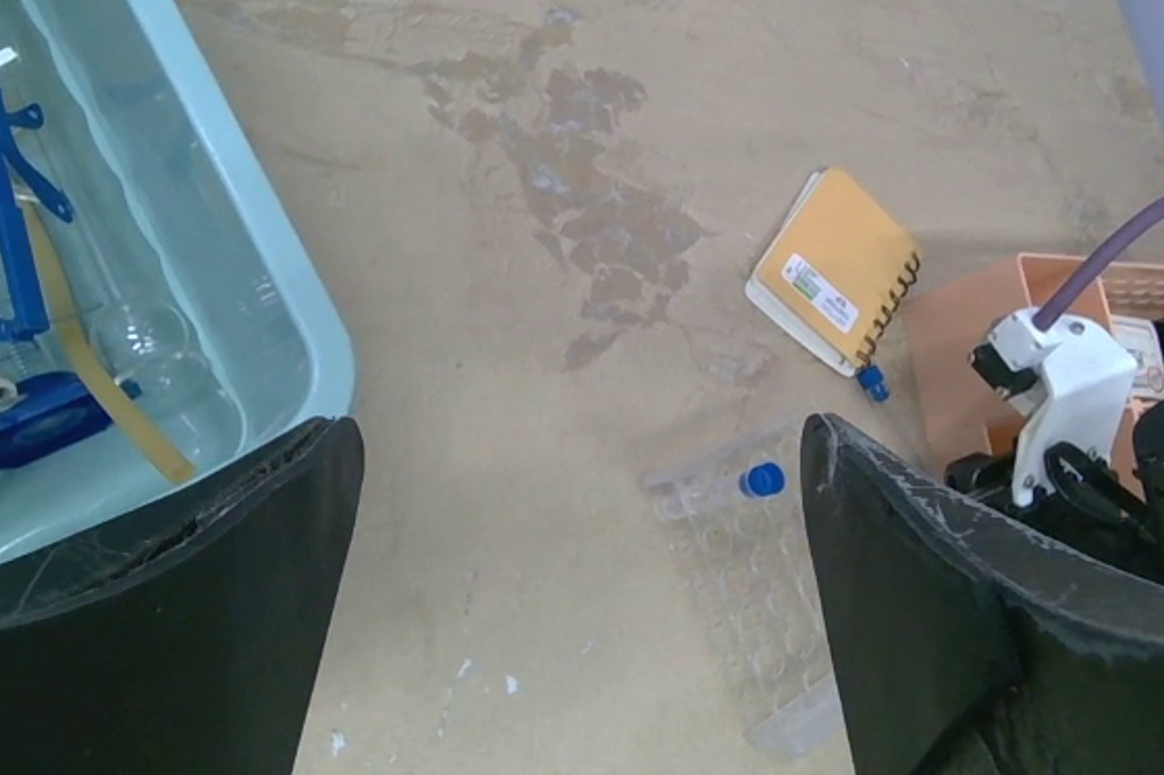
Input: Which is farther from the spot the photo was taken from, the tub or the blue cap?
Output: The blue cap
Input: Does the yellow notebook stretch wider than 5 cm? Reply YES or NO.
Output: YES
